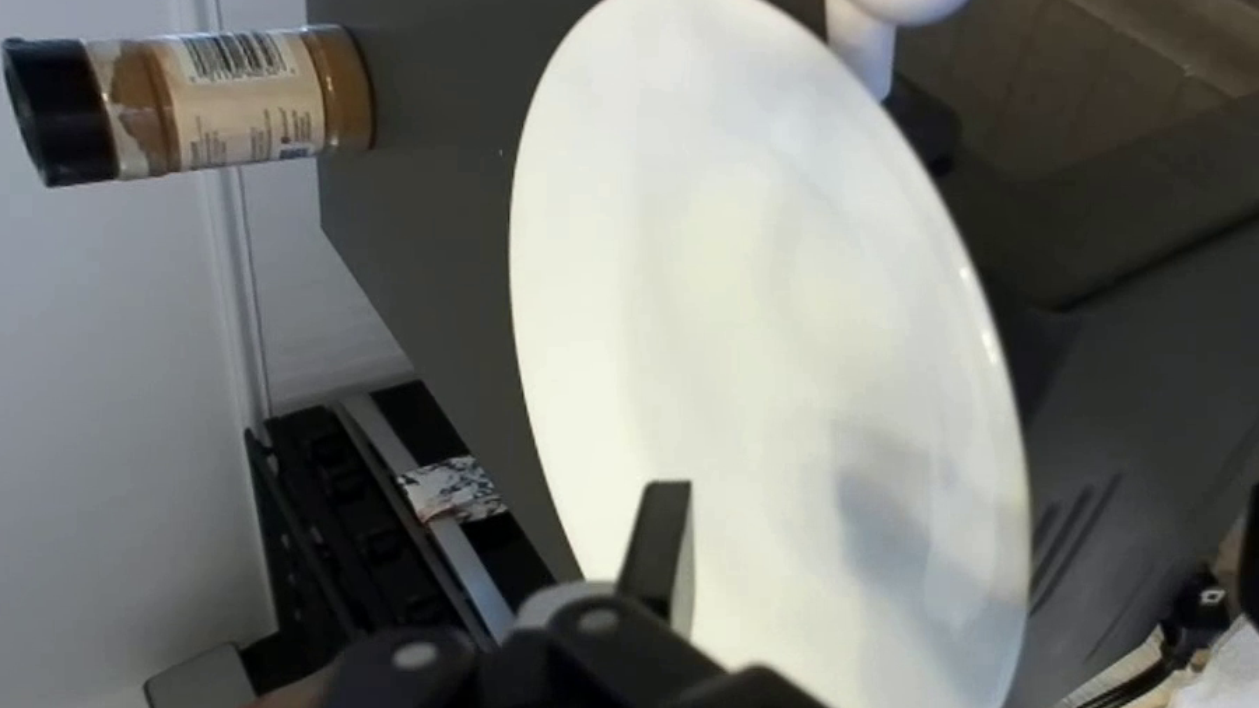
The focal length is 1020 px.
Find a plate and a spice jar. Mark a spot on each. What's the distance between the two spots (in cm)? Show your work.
Plate: pixel (756, 272), depth ≈ 18.6 cm
Spice jar: pixel (227, 97), depth ≈ 32.9 cm
Offset across the image ≈ 18.7 cm
Depth offset = 32.9 - 18.6 = 14.3 cm
Straight-line distance = √(offset across the image² + depth offset²) = √(18.7² + 14.3²) = 23.5 cm
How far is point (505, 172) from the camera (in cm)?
28.6
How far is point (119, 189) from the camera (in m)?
1.42
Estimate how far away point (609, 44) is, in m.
0.19
